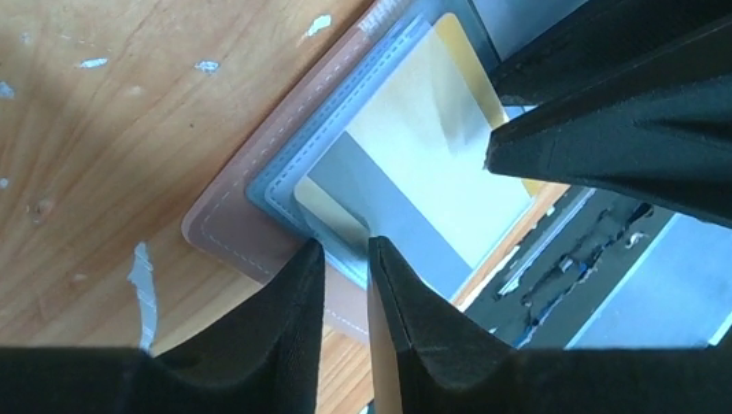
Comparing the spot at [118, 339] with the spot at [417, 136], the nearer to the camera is the spot at [118, 339].
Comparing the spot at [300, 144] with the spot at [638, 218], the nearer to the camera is the spot at [300, 144].
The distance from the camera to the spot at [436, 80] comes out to 145 mm.
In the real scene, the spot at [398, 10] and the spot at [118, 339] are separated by 95 mm, point to point.
